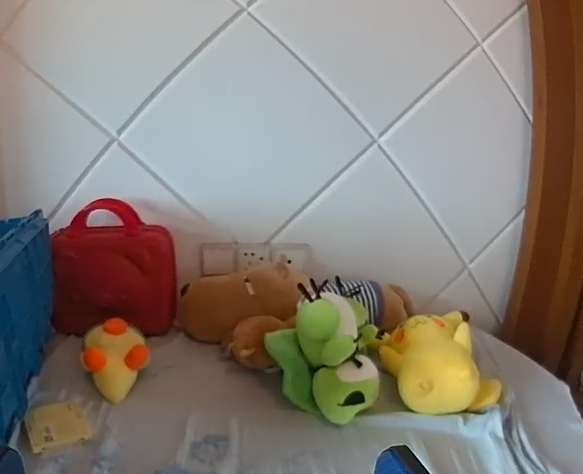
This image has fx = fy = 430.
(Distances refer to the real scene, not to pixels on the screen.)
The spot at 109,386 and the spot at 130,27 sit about 0.767m from each other.
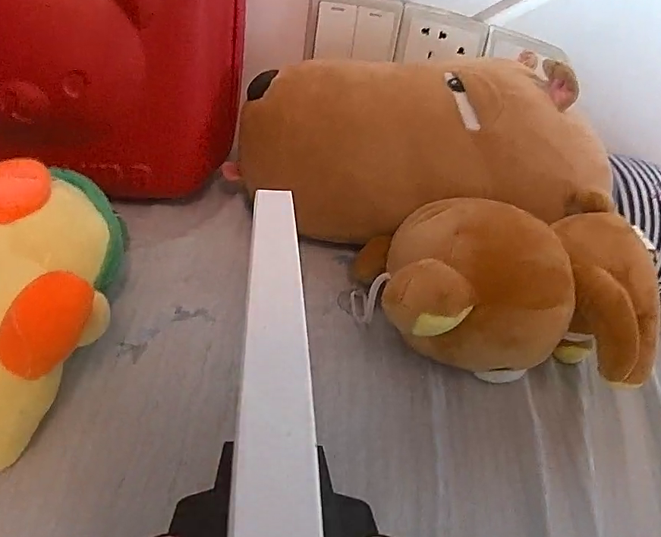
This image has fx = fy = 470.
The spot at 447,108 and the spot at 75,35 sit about 0.248m from each other.
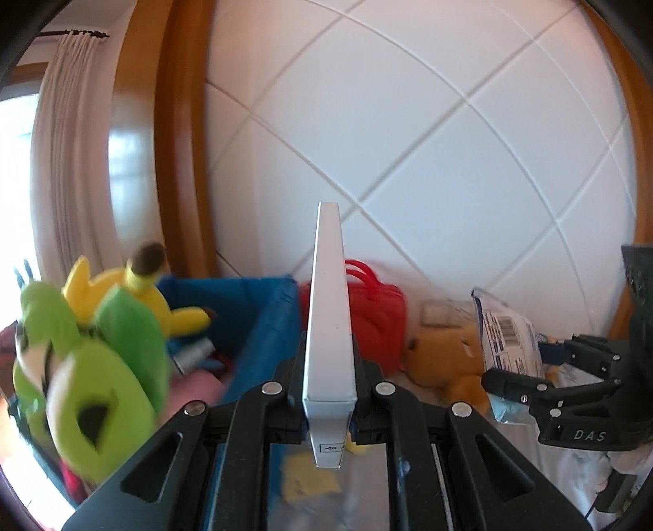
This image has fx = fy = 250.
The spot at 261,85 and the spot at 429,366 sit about 0.857m from each other.
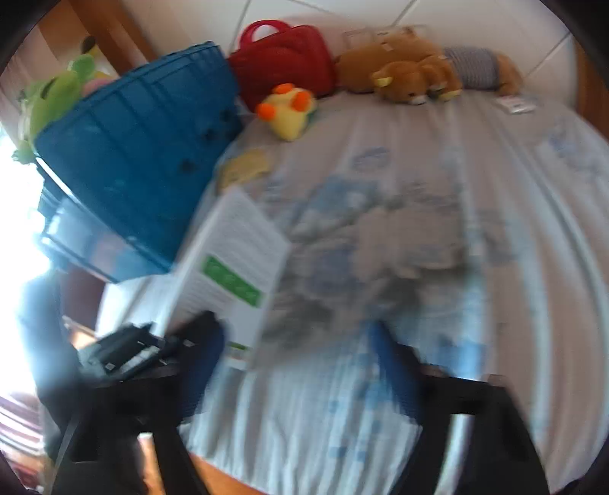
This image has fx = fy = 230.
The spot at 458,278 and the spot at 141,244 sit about 0.384m from each other.
